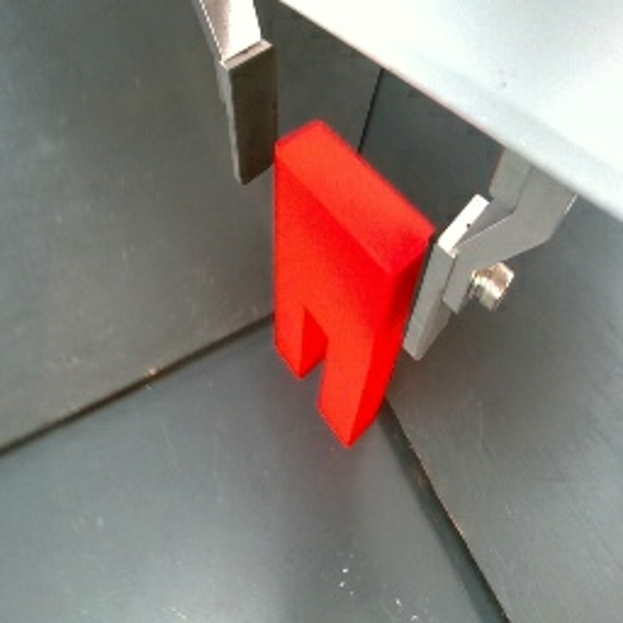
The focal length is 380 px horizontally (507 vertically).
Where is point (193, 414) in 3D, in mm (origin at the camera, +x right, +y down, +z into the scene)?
(-58, 40, 200)

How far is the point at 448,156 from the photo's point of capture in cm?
20.1

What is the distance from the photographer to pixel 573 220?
164 millimetres

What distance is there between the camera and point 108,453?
0.19 m

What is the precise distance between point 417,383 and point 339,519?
2.49 inches

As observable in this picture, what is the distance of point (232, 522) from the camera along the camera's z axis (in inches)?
7.00

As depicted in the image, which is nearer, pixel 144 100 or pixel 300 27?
pixel 144 100

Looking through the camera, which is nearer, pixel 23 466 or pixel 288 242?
pixel 288 242

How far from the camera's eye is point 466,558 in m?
0.17

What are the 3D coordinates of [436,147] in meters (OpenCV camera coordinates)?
(0.072, -0.068, 0.206)

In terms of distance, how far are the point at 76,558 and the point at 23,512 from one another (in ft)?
0.11

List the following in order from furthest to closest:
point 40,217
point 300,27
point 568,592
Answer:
point 300,27 > point 40,217 > point 568,592

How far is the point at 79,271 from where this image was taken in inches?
7.21

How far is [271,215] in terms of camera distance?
217mm

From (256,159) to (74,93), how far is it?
92 mm

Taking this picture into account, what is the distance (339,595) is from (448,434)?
0.07 meters

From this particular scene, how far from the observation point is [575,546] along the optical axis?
0.15 meters

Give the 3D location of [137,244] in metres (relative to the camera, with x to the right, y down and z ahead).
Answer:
(-0.084, -0.026, 0.192)

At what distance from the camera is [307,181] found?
5.41 inches

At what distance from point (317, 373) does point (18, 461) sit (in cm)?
15.3

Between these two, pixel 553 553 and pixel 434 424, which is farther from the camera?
pixel 434 424

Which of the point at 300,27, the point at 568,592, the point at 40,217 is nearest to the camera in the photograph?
the point at 568,592

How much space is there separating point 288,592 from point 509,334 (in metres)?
0.13
